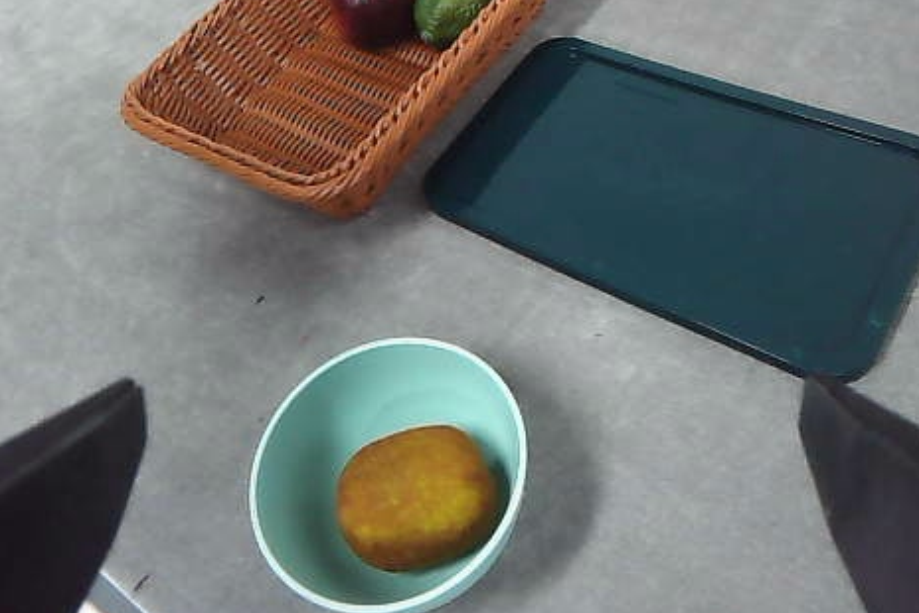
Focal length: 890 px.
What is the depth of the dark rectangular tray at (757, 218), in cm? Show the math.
Real size ~ 26.6 cm
Edge pixels: (493, 98), (912, 278)
Apparent size = sqrt((912 - 493)**2 + (278 - 98)**2) = 456 px
Depth = focal length * real size / apparent size = 890 * 26.6 / 456 = 51.9 cm
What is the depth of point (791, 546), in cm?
37.7
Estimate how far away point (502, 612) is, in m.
0.385
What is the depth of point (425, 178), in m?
0.545
